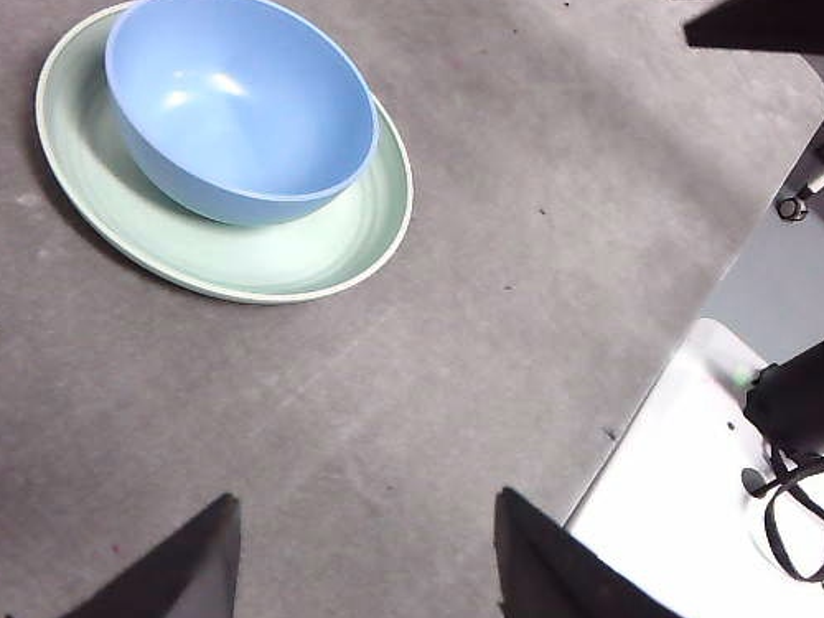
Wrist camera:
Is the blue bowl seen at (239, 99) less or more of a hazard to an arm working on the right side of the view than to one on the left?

Less

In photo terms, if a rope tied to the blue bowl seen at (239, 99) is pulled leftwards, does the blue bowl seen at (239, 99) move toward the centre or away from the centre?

Away from the centre

